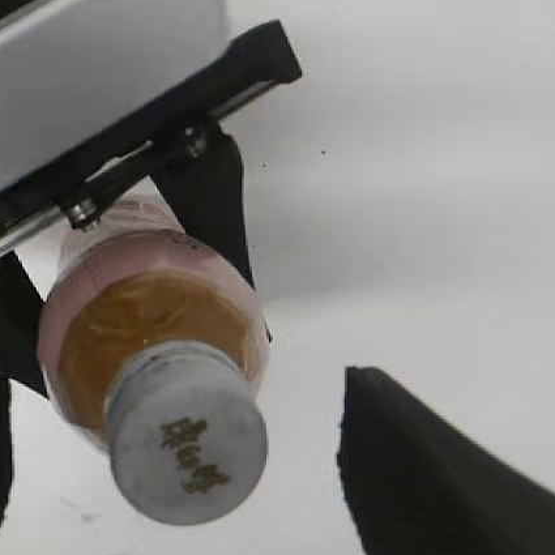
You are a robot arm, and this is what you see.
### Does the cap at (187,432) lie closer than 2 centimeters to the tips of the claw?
Yep.

